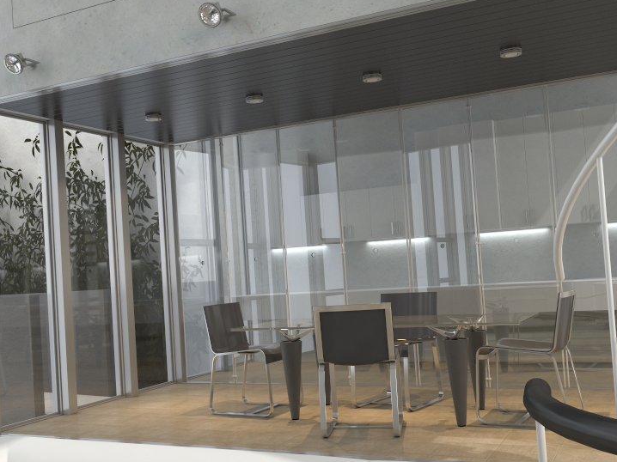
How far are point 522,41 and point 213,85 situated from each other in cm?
234

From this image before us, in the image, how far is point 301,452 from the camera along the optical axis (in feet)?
16.1

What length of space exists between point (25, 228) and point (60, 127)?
1025 mm

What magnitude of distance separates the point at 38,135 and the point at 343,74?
2.87 metres

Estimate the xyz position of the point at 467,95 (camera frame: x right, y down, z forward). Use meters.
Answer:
(1.46, -1.25, 7.18)

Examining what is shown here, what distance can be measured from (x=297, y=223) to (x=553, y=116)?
104 inches

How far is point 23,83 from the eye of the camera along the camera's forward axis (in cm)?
583

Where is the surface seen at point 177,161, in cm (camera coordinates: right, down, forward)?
(-148, -79, 854)

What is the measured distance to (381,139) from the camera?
7.54 meters

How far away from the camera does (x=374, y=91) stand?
6715 mm

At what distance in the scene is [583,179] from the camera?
250 cm

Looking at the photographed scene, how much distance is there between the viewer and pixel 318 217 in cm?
778

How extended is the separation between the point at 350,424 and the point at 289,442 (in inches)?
26.4

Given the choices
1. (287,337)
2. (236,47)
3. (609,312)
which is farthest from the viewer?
(287,337)

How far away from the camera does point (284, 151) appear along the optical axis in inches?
314

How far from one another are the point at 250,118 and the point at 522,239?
9.18 ft

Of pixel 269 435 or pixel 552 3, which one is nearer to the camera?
pixel 552 3

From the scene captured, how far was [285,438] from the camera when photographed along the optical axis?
5360 millimetres

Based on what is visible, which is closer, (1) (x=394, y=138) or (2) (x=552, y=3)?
(2) (x=552, y=3)

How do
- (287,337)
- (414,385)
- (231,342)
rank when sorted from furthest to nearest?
(414,385) > (231,342) > (287,337)

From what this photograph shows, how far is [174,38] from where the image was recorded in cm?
525

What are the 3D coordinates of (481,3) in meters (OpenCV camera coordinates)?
(1.02, -1.35, 4.61)

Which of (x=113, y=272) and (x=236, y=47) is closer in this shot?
(x=236, y=47)
